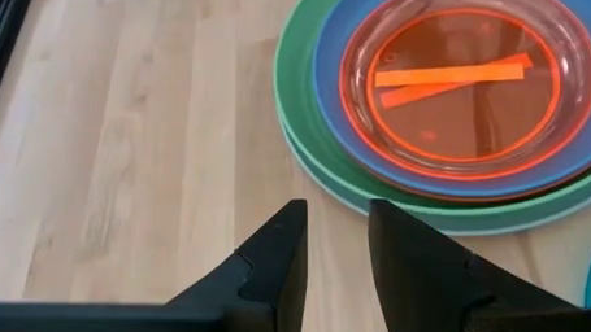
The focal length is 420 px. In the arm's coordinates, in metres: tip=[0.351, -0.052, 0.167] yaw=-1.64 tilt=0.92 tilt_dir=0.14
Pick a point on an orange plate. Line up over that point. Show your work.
Orange plate: at (477, 83)
Going straight down, the gripper lands at: (391, 327)
Offset right in the picture ≈ 0.075 m
Offset up in the picture ≈ 0.144 m
Picture right, in the arm's axes = (cos(yaw), sin(yaw)) = (cos(-1.64), sin(-1.64)) = (-0.069, -0.998)
Picture up, in the arm's axes = (-sin(yaw), cos(yaw)) = (0.998, -0.069)
Move = offset right * picture right + offset up * picture up = 0.075 * (-0.069, -0.998) + 0.144 * (0.998, -0.069) = (0.139, -0.085) m
Target = tip + move = (0.351, -0.052) + (0.139, -0.085) = (0.490, -0.137) m
Distance to move = sqrt(0.139^2 + (-0.085)^2) = 0.163 m
Lined up before moving (within 0.02 m)? 0.163 >= 0.02, so no
